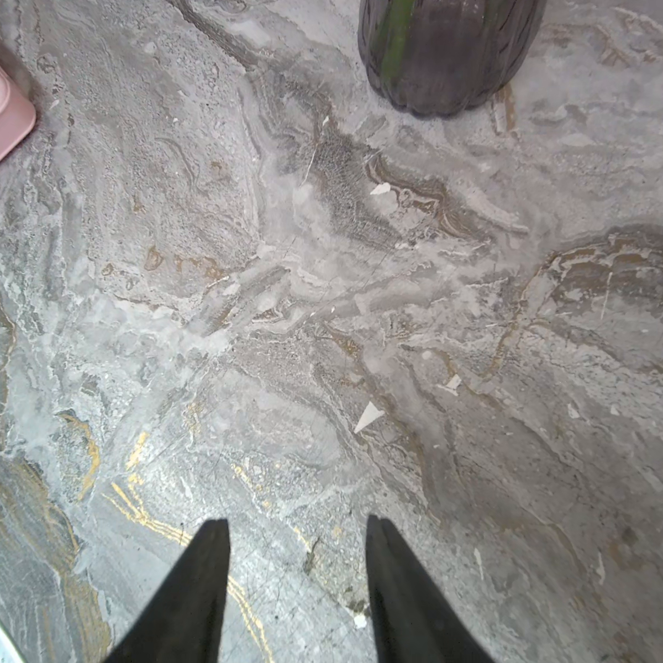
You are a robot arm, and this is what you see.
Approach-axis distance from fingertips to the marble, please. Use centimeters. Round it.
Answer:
15
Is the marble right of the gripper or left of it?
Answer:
left
